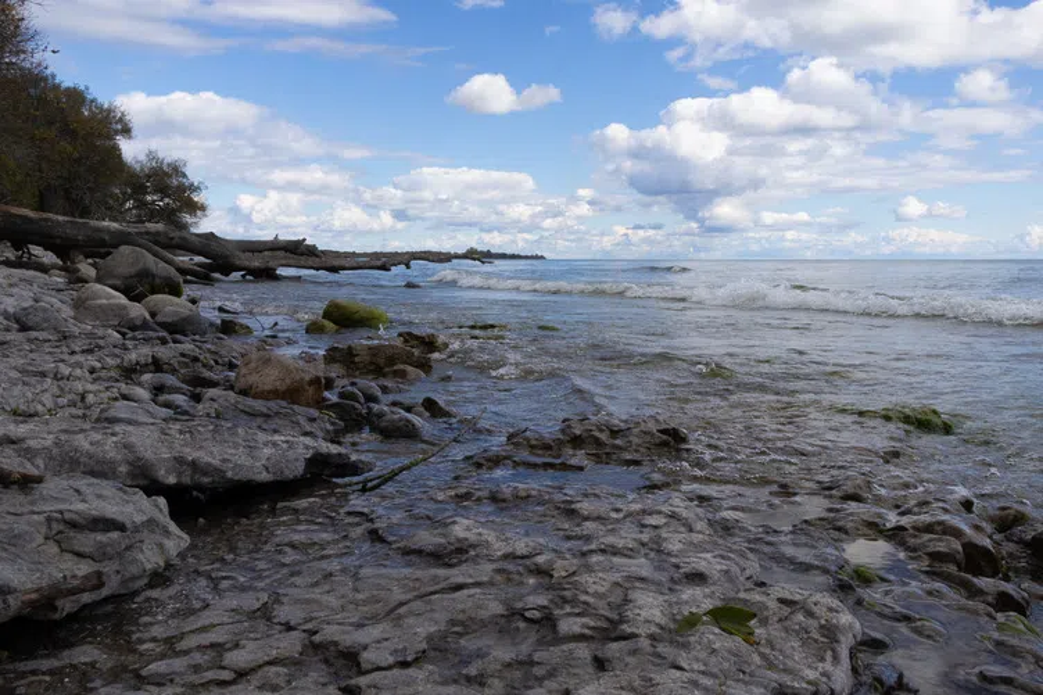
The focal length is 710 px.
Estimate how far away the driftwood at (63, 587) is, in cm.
247.7
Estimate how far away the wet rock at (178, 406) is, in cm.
525.0
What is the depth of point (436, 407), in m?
6.479
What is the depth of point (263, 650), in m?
2.352
